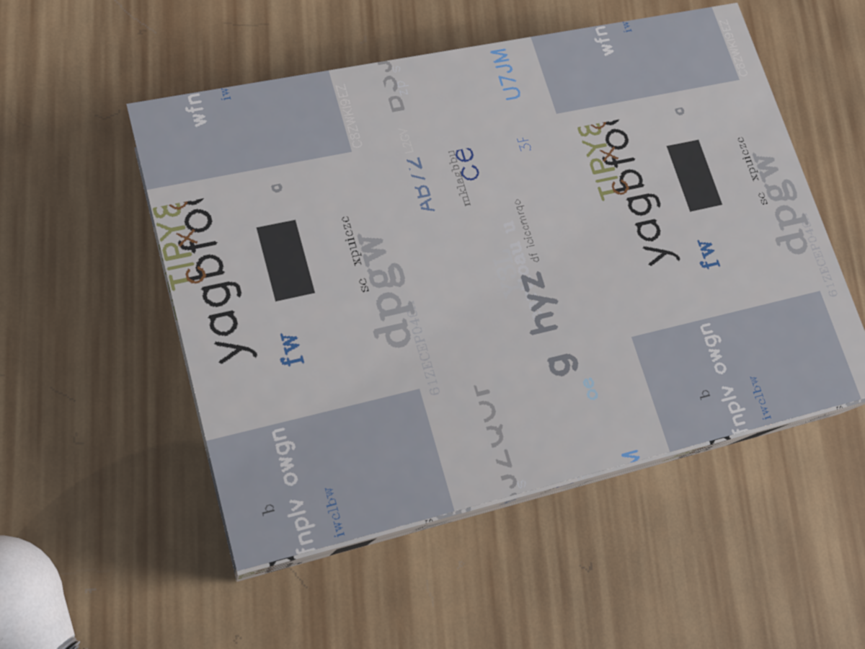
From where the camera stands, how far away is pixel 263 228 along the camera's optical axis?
312mm

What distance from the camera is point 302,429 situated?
298mm

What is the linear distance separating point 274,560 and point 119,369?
0.261ft

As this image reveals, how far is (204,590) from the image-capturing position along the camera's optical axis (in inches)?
12.21

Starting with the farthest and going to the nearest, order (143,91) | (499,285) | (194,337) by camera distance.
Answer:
1. (143,91)
2. (499,285)
3. (194,337)

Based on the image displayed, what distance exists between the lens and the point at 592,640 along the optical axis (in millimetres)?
326

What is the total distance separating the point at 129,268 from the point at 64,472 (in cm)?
6.4

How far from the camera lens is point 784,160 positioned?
0.350 m

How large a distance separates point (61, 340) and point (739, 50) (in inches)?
9.20

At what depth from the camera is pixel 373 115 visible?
329mm

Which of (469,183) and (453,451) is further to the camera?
(469,183)

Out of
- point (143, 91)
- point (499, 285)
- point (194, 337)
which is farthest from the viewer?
point (143, 91)

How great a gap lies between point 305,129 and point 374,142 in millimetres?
21

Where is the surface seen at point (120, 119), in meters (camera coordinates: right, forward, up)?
(-0.099, 0.345, 0.065)

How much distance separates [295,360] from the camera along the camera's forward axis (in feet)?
0.994

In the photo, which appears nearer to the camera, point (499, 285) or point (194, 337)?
point (194, 337)

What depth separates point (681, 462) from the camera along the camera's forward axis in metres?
0.347

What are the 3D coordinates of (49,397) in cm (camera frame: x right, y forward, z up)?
(-11.1, 31.7, -2.1)

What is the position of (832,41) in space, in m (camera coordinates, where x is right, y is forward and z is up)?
(0.148, 0.404, 0.105)

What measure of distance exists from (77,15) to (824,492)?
0.286 m

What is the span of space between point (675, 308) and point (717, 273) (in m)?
0.019

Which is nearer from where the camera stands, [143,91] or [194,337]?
[194,337]

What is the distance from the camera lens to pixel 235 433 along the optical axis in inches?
11.59
